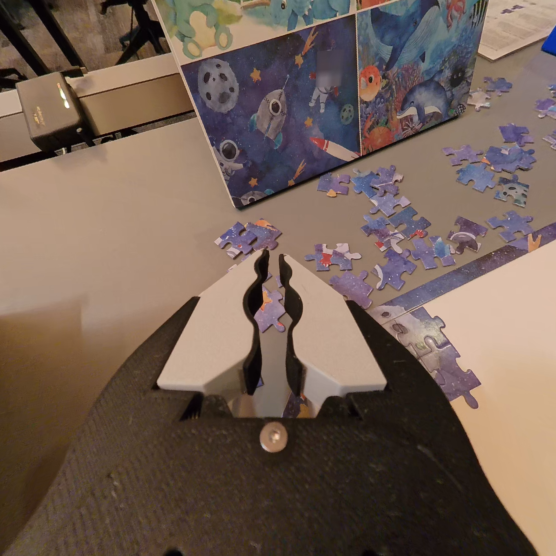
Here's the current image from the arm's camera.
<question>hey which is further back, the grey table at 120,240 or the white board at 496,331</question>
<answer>grey table</answer>
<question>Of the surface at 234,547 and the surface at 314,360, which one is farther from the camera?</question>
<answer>surface at 314,360</answer>
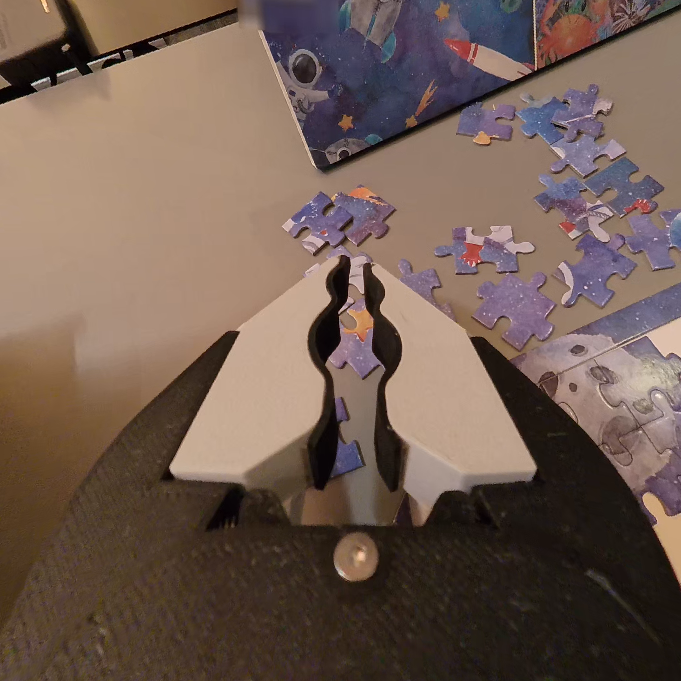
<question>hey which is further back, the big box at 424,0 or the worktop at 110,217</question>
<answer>worktop</answer>
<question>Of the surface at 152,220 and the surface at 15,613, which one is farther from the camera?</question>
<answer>surface at 152,220</answer>
